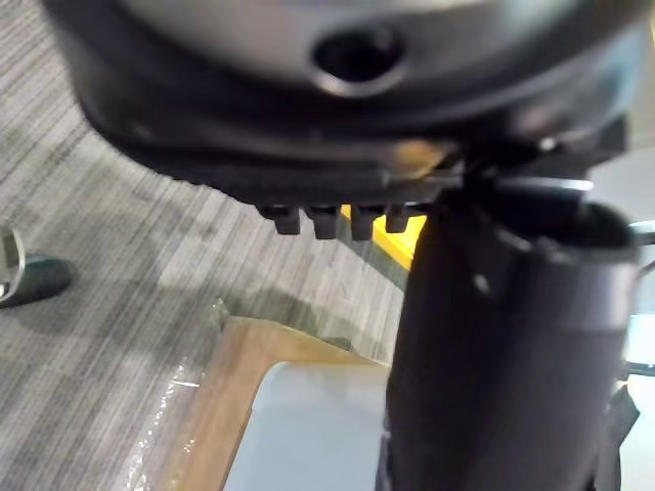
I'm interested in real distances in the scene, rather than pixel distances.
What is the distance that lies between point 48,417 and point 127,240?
11.92 inches

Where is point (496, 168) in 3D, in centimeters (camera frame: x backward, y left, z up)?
(-4.8, -2.5, 1.5)

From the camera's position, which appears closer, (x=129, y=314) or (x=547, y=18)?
(x=547, y=18)

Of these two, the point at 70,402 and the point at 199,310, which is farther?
the point at 199,310

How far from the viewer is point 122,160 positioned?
0.544 m

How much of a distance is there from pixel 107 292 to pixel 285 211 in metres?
0.575

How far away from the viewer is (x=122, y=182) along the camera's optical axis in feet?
1.788

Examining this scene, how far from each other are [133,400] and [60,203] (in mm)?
359

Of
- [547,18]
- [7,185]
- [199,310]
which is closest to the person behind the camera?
[547,18]

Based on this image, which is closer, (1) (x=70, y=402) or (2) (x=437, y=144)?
(2) (x=437, y=144)

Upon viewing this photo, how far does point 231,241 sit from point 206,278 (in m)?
0.097

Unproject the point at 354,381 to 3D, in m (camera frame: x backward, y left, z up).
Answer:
(-0.340, -0.015, -0.130)

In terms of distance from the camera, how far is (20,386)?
17.69 inches

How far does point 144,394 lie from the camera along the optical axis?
0.559 meters

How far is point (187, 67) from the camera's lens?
40 mm

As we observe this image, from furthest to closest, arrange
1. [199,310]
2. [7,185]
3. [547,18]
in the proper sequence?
[199,310]
[7,185]
[547,18]

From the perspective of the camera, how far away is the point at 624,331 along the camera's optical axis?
0.039 m

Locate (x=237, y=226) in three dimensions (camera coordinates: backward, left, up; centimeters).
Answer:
(-68.7, 23.3, 8.7)

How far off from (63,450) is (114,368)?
0.136 meters

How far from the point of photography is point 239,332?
0.607 metres

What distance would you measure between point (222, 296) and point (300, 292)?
8.03 inches

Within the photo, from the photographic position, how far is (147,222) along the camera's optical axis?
0.570m

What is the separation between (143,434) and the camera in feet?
1.824
